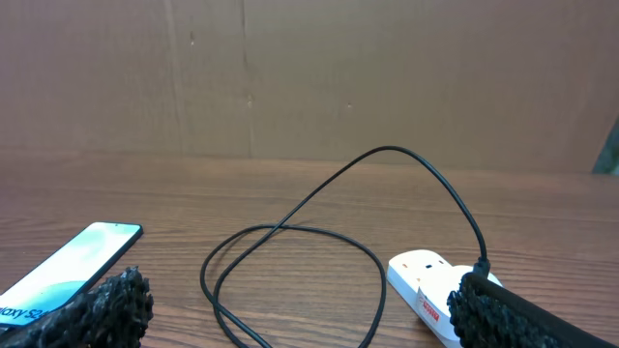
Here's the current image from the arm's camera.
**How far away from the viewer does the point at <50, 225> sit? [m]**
0.430m

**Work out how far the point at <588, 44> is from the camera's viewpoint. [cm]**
51.3cm

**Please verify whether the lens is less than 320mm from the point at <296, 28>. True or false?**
false

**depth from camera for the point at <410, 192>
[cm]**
52.3cm

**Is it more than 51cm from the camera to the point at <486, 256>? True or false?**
false

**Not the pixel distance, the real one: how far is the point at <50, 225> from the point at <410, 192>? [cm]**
53.7cm

